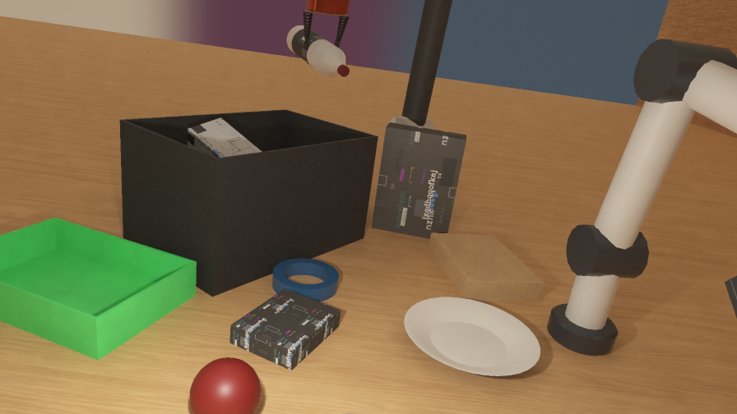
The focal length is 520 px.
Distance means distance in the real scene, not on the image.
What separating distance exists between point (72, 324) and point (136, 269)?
19.6 cm

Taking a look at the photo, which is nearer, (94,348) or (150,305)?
(94,348)

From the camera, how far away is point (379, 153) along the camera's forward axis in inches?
71.74

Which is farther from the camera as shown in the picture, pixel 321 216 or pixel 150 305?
pixel 321 216

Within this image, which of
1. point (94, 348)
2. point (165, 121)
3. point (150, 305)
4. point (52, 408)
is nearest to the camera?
point (52, 408)

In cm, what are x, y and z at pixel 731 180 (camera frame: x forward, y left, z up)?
(221.1, -155.4, 11.4)

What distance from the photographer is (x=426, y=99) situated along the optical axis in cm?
121.8

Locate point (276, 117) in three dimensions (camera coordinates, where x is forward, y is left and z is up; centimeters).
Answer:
(113.3, 20.1, 19.8)

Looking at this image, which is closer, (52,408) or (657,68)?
(52,408)

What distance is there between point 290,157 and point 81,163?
0.756 metres

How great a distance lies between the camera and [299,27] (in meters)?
1.591

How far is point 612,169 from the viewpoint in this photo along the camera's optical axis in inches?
82.24

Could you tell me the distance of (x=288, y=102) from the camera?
2.578 metres

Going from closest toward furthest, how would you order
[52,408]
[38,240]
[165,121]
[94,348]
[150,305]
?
[52,408] → [94,348] → [150,305] → [38,240] → [165,121]

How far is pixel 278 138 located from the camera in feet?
3.796

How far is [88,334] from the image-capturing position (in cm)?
62.0

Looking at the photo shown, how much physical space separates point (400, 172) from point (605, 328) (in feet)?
1.634

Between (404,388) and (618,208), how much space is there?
1.259ft

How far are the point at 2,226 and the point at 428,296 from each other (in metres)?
0.767

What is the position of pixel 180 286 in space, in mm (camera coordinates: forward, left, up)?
(750, 273, -115)

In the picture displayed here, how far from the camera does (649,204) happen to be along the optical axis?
2.323 feet

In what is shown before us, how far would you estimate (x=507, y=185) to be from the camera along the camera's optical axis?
5.397ft

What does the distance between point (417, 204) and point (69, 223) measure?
653mm
